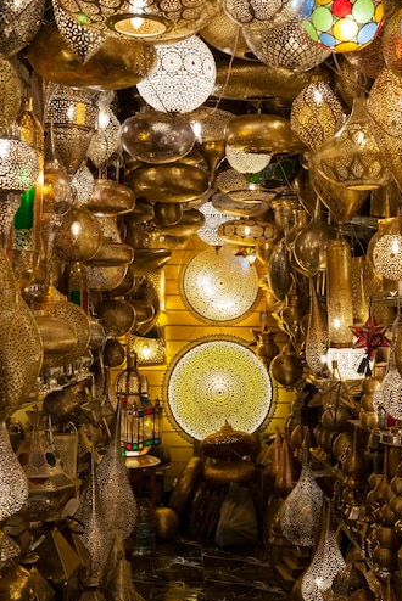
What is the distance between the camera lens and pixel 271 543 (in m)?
6.89

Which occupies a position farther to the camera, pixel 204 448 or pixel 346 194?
pixel 204 448

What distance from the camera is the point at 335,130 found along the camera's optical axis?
2.19 metres

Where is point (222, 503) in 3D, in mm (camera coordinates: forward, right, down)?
(7869, 181, 1714)

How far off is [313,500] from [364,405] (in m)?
1.87

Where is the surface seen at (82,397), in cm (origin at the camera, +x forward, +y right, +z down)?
(401, -51, 42)

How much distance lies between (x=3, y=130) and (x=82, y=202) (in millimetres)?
1447

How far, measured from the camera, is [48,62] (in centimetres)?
152

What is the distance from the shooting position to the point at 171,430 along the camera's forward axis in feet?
28.2

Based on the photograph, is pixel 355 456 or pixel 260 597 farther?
pixel 260 597

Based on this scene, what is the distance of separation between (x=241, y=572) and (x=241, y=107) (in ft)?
13.0

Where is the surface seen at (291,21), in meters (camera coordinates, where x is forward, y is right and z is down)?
(1.53, 0.15, -0.47)

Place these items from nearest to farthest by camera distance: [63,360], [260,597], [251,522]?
[63,360] → [260,597] → [251,522]

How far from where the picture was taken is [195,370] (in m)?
8.49

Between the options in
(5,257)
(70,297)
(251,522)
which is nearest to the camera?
(5,257)

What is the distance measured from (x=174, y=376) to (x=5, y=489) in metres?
6.40

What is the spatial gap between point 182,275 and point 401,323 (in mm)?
5574

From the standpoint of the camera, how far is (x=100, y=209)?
2912 mm

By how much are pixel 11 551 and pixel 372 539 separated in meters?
1.34

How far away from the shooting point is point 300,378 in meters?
6.52

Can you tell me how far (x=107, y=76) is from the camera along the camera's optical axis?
1.48 meters

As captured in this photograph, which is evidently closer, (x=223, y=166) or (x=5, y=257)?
(x=5, y=257)

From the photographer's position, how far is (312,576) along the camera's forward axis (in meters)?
4.66
